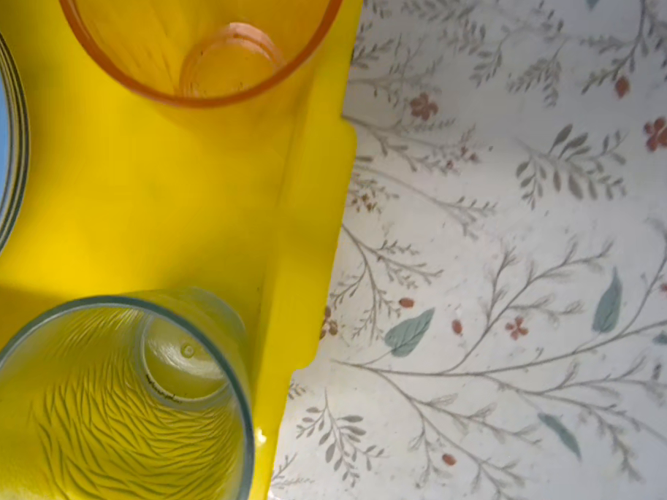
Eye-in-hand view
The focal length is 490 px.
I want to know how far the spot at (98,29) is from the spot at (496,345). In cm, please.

25.1 centimetres

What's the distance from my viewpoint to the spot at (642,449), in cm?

30.9 centimetres

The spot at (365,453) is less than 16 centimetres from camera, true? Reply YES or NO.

NO

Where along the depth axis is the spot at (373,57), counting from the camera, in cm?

28.5 centimetres

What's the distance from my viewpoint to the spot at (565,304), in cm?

30.2 centimetres

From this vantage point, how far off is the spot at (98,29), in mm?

142 millimetres

